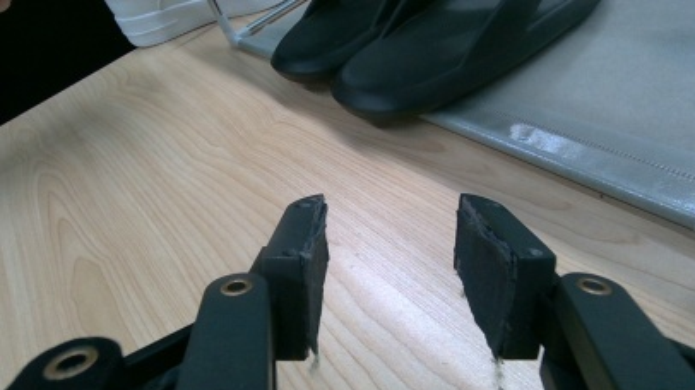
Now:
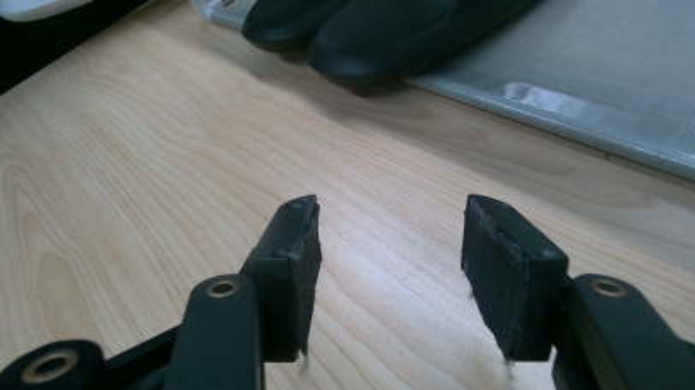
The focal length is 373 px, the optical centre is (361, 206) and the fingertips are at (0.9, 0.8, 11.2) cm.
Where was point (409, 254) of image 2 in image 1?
[421, 275]
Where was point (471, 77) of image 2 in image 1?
[481, 117]
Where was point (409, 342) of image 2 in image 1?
[419, 356]
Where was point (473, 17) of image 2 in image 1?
[484, 64]
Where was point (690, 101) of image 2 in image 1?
[676, 151]
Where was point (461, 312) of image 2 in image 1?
[466, 330]
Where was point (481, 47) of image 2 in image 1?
[491, 90]
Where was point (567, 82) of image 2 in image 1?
[567, 127]
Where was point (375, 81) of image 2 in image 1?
[393, 116]
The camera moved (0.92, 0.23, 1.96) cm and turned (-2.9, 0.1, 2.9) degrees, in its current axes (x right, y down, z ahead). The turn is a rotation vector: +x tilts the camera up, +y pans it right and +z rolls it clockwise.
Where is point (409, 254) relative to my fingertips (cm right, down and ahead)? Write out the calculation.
Match in image 1: (421, 275)
Lens distortion: small, but the shift is too small to rely on once the turn is undone
Estimated depth ≈ 17.4 cm
Right of the camera = (x - centre x) · depth / focal length = (409 - 361) · 17.4 / 373 = 2.2 cm
Down from the camera = (y - centre y) · depth / focal length = (254 - 206) · 17.4 / 373 = 2.2 cm
From the fingertips = (right, down, depth) - fingertips = (2.2, 2.2, 17.4) - (0.9, 0.8, 11.2) = (1.3, 1.4, 6.2) cm
Would the fingertips close on that exact spot? no
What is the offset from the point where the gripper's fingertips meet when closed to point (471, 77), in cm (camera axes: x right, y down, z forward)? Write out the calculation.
Match in image 1: (481, 117)
Lens distortion: small
With the camera's turn undone = (481, 117) rotated by (2.9, -0.1, -2.9) degrees = (477, 91)
Parallax in y = 91 - 77 = 14 px
Pixels from centre = 91 - 206 = -115 px
Depth = (focal length · move down - pixels from centre · move ahead) / parallax = (373 · 0.23 - (-115) · 1.96) / 14 = (85.79 - (-225.4)) / 14 = 311.19 / 14 = 22.2 cm
Right of the camera = (x - centre x) · depth / focal length = (471 - 361) · 22.2 / 373 = 6.5 cm
Down from the camera = (y - centre y) · depth / focal length = (77 - 206) · 22.2 / 373 = -7.7 cm
From the fingertips = (right, down, depth) - fingertips = (6.5, -7.7, 22.2) - (0.9, 0.8, 11.2) = (5.6, -8.5, 11.0) cm
Would the fingertips close on that exact spot? no
